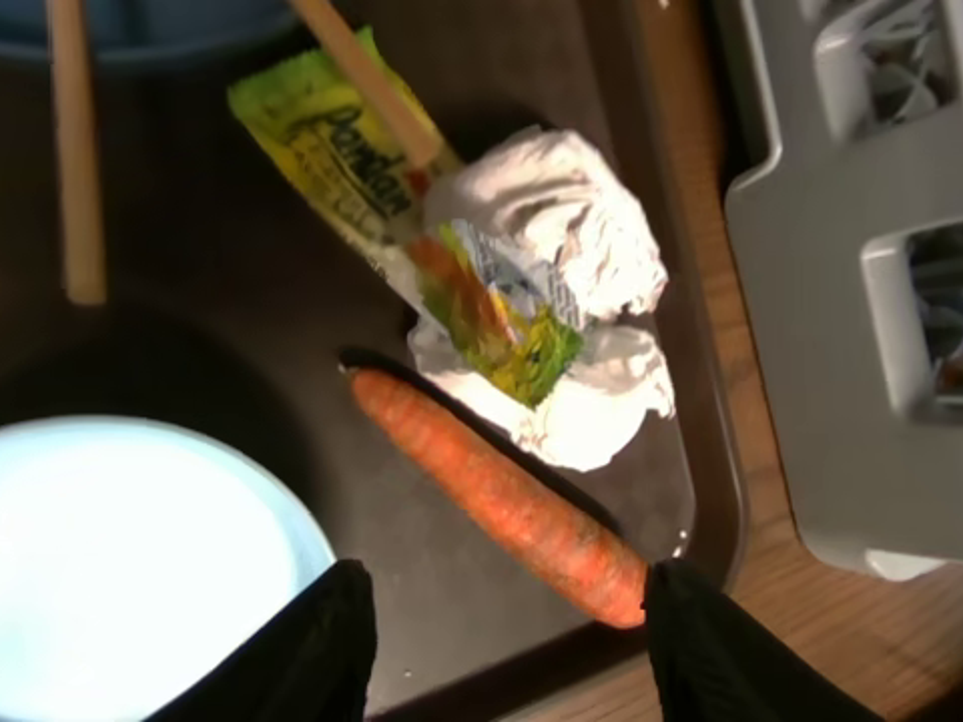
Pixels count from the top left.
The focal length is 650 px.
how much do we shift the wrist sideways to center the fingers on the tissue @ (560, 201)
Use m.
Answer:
Right: 0.017 m.
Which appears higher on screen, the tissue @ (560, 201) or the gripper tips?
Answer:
The tissue @ (560, 201).
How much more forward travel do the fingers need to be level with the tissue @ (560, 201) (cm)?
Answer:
12.4 cm.
